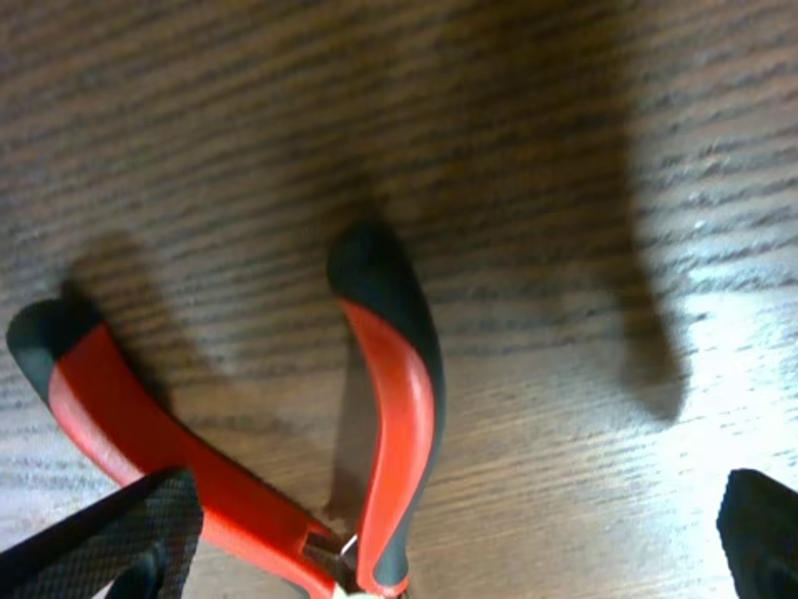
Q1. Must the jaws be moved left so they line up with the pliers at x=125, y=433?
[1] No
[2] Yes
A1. [2] Yes

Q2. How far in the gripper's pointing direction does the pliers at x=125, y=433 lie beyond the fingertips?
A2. 0.5 cm

